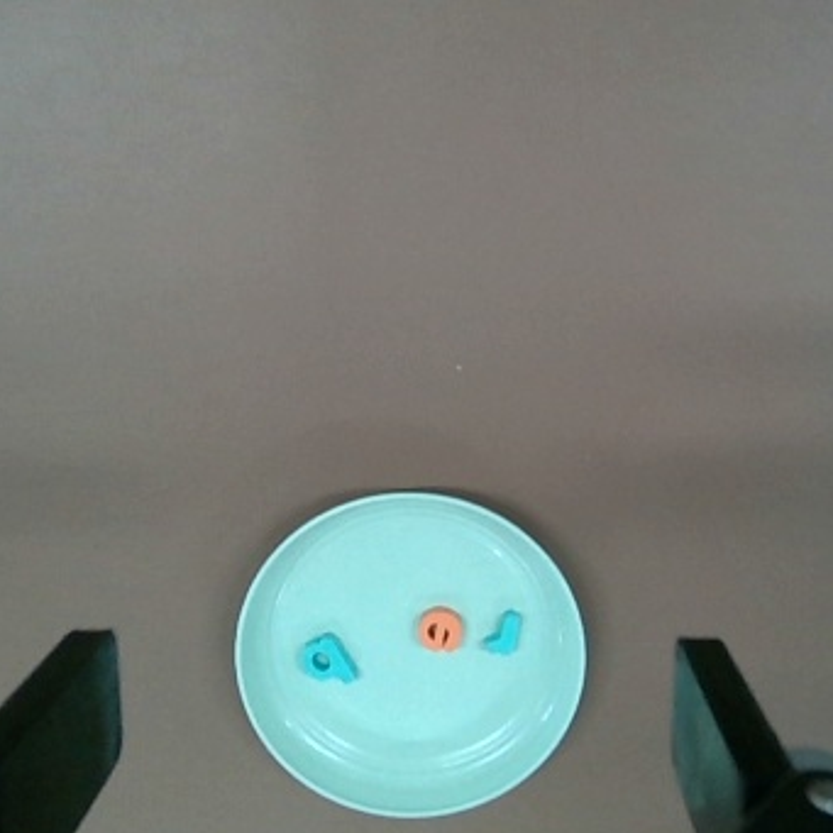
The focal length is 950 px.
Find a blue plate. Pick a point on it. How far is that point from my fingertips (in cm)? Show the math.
Where the fingertips would meet: pixel (405, 658), depth ≈ 16.4 cm
Blue plate: pixel (404, 714), depth ≈ 56.1 cm
Ahead = object depth - fingertip depth = 56.1 - 16.4 = 39.7 cm
Right of the fingertips ≈ -2.7 cm
Down from the fingertips ≈ 17.9 cm
Total distance = √(ahead² + right² + down²) = √(39.7² + (-2.7)² + 17.9²) = 43.6 cm
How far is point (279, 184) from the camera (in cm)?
51.8
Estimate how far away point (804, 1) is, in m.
0.502
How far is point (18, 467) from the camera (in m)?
0.544
